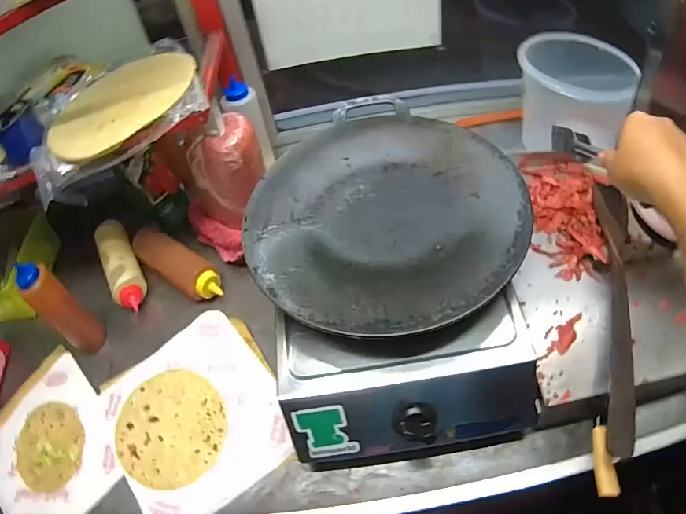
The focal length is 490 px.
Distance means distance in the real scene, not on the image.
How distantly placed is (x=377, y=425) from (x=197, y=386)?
0.274m

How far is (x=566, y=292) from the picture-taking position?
1.942 feet

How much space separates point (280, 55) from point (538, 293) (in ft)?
1.802

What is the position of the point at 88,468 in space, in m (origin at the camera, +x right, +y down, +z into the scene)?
(-0.365, 0.285, 0.569)

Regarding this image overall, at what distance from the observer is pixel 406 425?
0.481m

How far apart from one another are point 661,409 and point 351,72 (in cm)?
90.6

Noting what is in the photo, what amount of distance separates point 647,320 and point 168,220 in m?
0.752

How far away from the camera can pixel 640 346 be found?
526mm

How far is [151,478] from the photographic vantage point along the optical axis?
54.9 centimetres

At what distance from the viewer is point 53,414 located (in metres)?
0.633

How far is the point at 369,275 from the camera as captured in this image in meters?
0.517

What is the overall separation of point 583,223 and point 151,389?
66.1cm

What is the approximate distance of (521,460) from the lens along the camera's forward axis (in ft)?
1.658

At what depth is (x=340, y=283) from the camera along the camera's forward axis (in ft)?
1.690

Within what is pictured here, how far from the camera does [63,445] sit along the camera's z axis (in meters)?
0.590

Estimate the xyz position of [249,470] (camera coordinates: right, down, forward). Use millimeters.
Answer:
(-118, 259, 548)

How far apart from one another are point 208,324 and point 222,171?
22.1cm

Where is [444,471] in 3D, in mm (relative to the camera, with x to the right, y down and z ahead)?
(117, 247, 515)
